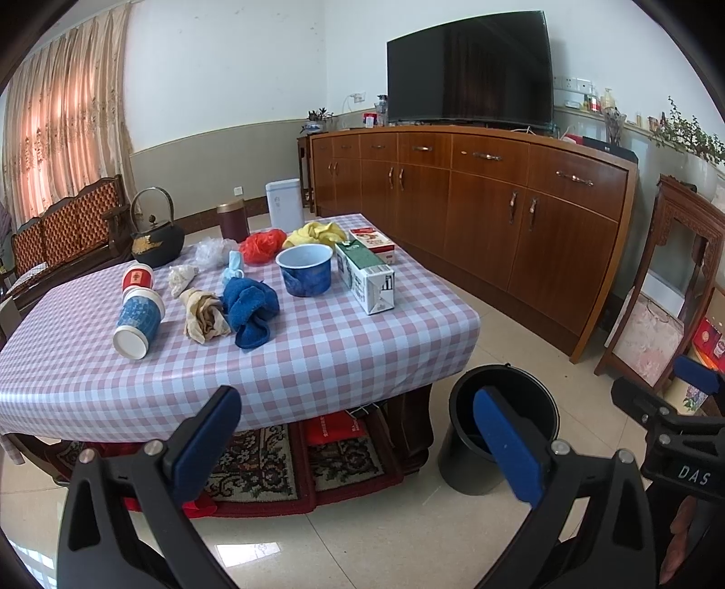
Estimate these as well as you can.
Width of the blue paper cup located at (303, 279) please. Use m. It measures about 0.068 m.
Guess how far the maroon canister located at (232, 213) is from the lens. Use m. 0.570 m, roughly.
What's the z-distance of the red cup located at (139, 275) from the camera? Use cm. Its depth is about 38.1 cm.
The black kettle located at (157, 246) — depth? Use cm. 50.1 cm from the camera.
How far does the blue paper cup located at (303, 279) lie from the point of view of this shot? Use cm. That's 36.5 cm.
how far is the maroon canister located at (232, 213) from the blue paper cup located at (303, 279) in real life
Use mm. It comes to 346 mm.
